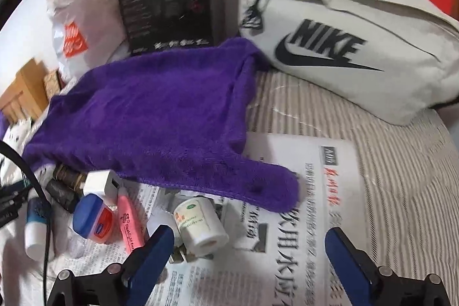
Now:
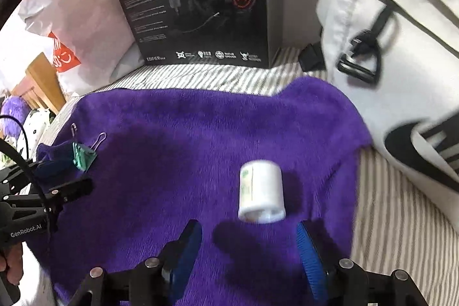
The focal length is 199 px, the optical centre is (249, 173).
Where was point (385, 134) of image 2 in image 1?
[273, 52]
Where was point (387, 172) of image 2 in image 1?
[286, 78]
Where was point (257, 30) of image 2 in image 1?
[205, 24]
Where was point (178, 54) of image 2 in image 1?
[155, 45]
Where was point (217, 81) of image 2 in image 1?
hidden
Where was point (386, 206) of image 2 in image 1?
[285, 89]
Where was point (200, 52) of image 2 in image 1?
[171, 43]
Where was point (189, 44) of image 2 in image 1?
[164, 37]
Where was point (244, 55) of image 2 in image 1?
[198, 41]
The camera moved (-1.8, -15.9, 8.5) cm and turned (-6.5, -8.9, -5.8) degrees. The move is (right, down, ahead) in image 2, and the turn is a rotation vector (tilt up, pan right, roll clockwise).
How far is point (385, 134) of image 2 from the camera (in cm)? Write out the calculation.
In image 1: (273, 52)
Lens distortion: too large to triangulate
Estimated depth: about 12.5 cm
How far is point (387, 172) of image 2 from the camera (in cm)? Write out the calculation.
In image 1: (286, 78)
Lens distortion: too large to triangulate
Estimated depth: about 15.0 cm
